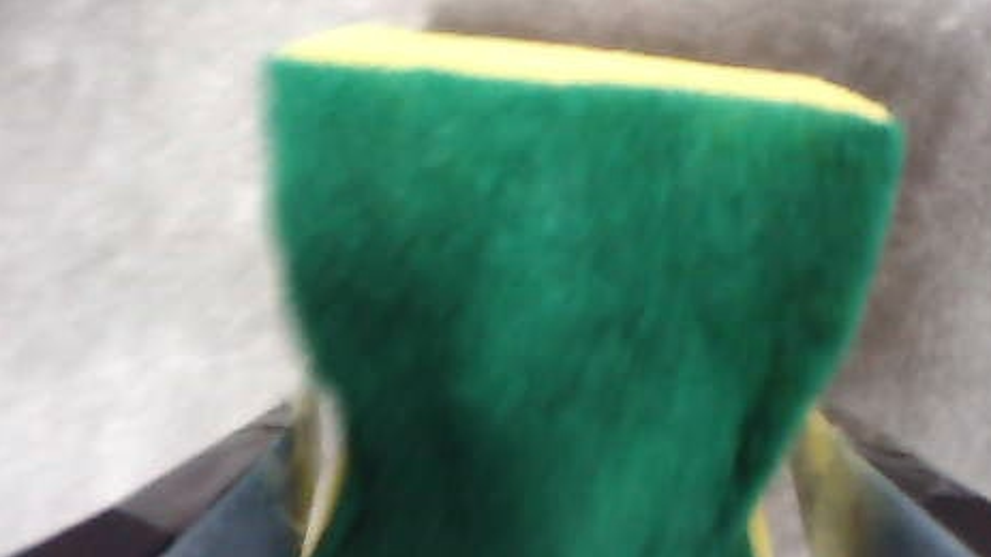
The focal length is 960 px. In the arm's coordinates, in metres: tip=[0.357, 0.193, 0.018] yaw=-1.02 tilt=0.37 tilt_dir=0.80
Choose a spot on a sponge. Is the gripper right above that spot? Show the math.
Sponge: at (576, 268)
Spot straight below the gripper: (557, 419)
Offset right in the picture ≈ 0.004 m
Offset up in the picture ≈ 0.022 m
Picture right, in the arm's axes = (cos(yaw), sin(yaw)) = (cos(-1.02), sin(-1.02)) = (0.523, -0.852)
Picture up, in the arm's axes = (-sin(yaw), cos(yaw)) = (0.852, 0.523)
Move = offset right × picture right + offset up × picture up = 0.004 × (0.523, -0.852) + 0.022 × (0.852, 0.523) = (0.021, 0.008) m
Target = tip + move = (0.357, 0.193) + (0.021, 0.008) = (0.378, 0.201) m
Distance to move = √(0.021² + 0.008²) = 0.022 m
Lined up (within 0.02 m)? 0.022 ≥ 0.02, so no
